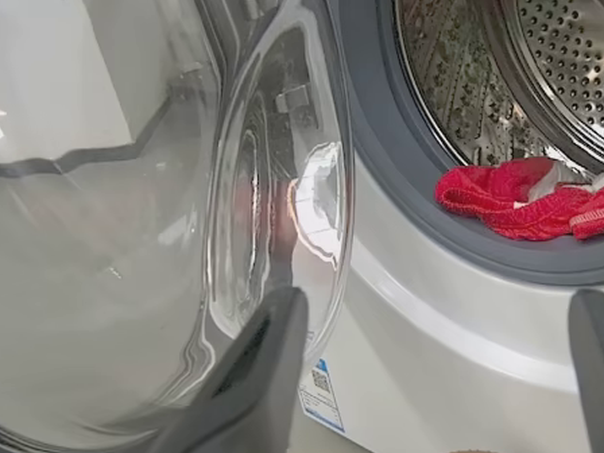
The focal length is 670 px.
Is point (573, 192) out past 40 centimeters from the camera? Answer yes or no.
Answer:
yes
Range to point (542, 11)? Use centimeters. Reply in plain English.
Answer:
Roughly 78.4 centimeters from the viewpoint.
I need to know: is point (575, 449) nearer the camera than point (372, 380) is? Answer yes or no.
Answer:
yes
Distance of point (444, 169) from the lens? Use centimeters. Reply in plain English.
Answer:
I'd say 57.5 centimeters.
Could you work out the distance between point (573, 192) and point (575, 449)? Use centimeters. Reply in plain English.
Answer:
About 20.6 centimeters.
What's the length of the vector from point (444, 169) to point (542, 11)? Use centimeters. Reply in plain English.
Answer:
Roughly 34.3 centimeters.
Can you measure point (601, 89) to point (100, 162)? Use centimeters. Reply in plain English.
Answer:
~65.5 centimeters
